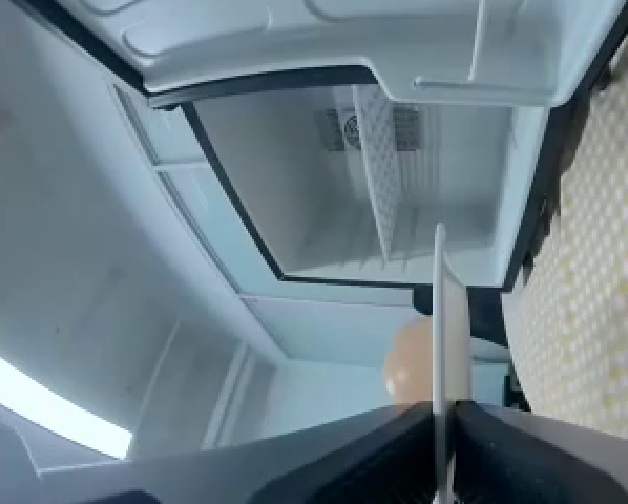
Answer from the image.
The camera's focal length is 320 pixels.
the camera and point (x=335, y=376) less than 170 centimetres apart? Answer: No.
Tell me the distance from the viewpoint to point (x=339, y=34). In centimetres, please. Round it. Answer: About 21 centimetres.
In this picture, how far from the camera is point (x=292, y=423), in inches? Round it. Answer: About 114 inches.
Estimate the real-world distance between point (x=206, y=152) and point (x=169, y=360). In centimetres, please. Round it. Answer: About 298 centimetres.
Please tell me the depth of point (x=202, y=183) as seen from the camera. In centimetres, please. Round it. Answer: About 172 centimetres.
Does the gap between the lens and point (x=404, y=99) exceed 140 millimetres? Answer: Yes.
